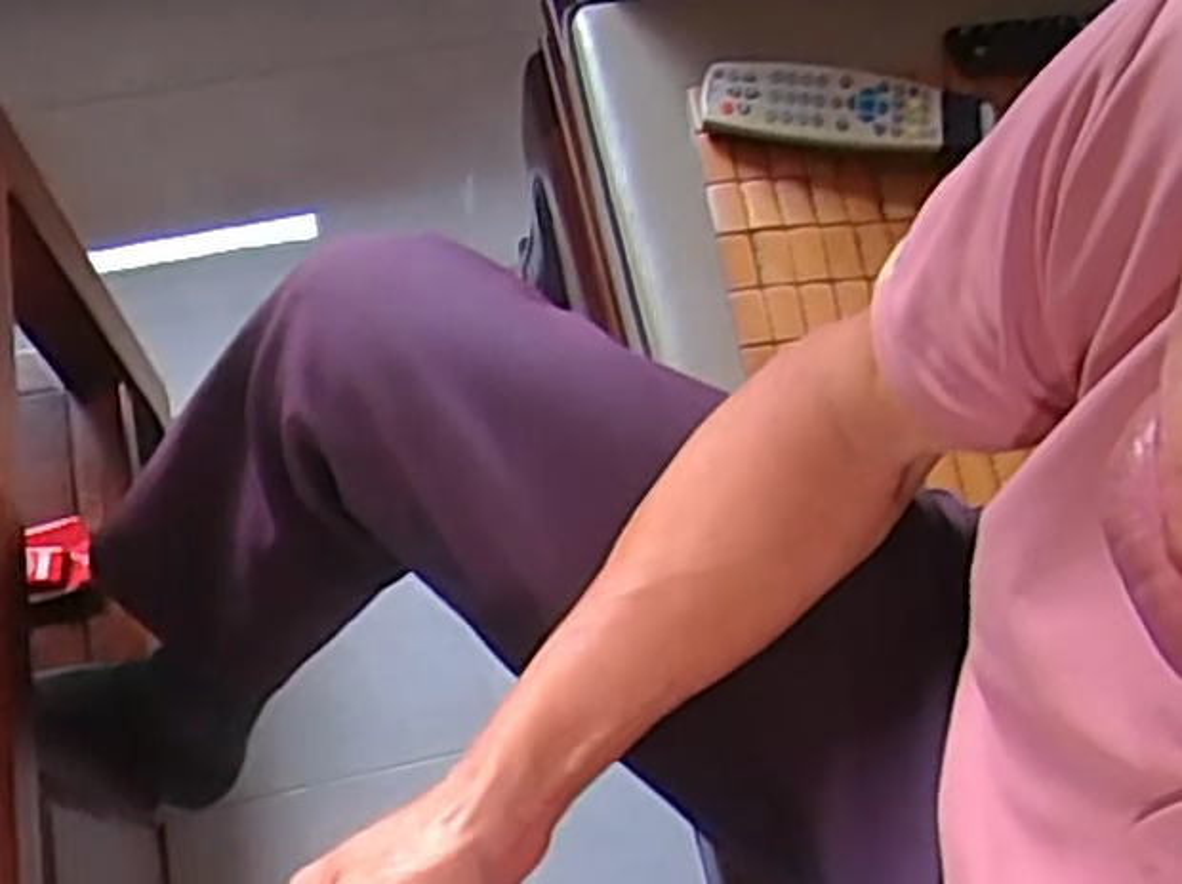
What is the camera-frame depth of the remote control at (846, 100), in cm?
81.0
